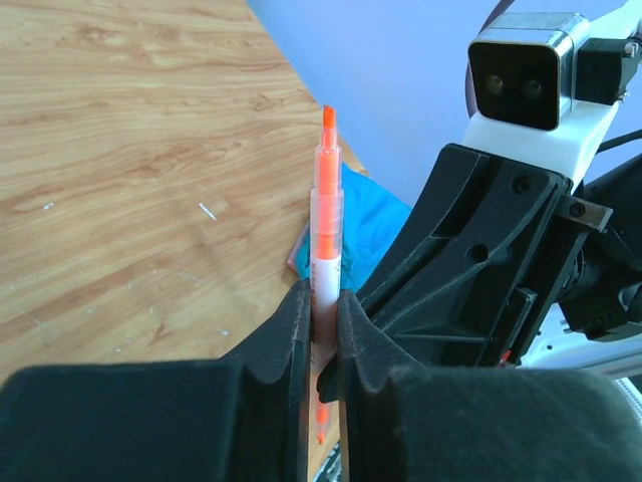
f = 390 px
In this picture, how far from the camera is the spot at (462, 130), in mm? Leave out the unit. 692
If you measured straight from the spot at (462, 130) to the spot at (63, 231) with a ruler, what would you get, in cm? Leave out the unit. 62.0
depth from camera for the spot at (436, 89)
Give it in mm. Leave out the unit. 690
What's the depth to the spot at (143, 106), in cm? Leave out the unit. 46.6
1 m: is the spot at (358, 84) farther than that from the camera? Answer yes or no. No
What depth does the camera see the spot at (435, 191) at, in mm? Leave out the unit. 177
